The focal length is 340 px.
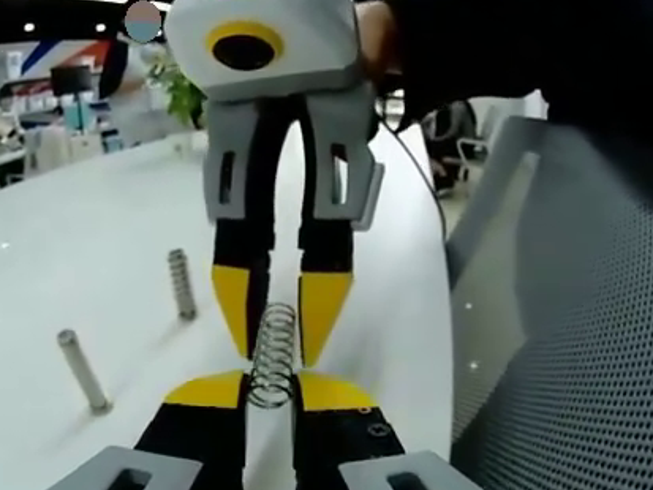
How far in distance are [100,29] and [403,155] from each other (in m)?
5.423

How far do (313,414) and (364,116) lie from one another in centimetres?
11.9

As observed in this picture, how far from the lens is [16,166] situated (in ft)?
6.064

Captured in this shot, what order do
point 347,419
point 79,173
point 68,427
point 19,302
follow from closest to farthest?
point 347,419, point 68,427, point 19,302, point 79,173

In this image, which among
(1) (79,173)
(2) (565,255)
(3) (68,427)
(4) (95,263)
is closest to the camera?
(3) (68,427)

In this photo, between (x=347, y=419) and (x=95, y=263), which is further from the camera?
(x=95, y=263)

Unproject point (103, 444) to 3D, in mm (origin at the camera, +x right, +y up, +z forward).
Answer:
(-116, -116, 131)

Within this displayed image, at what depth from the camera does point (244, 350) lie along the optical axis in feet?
0.504

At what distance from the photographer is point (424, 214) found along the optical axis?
46.9 centimetres

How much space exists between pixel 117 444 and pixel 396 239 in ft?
1.129

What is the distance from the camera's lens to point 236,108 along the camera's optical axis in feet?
0.491

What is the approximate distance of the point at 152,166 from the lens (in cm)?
81.8

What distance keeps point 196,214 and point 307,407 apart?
433 millimetres

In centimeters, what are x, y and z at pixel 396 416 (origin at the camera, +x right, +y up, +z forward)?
(4.2, -9.8, 17.2)

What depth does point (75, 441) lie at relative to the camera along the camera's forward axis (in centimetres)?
12.5

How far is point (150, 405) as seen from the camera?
165 millimetres

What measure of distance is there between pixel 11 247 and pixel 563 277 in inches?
25.39

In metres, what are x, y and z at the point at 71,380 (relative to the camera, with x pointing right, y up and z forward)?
(-0.167, -0.099, 0.166)

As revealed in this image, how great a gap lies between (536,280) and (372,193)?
167 mm

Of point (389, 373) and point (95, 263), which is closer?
point (389, 373)

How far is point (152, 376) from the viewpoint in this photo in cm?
18.6

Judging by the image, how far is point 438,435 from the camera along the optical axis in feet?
0.517

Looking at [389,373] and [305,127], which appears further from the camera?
[389,373]
